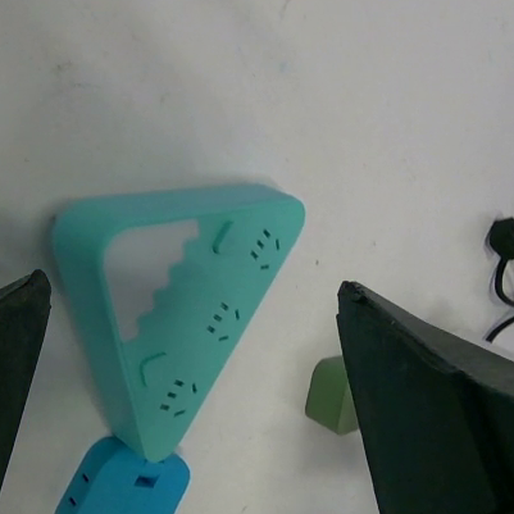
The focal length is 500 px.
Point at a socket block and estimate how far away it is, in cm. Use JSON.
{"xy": [330, 405], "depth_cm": 35.0}
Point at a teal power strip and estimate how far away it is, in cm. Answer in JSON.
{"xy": [155, 371], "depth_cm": 22.0}
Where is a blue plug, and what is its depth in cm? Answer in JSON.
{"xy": [121, 492], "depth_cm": 25.3}
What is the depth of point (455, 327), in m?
0.497
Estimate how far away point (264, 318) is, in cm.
31.6
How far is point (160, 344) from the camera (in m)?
0.217
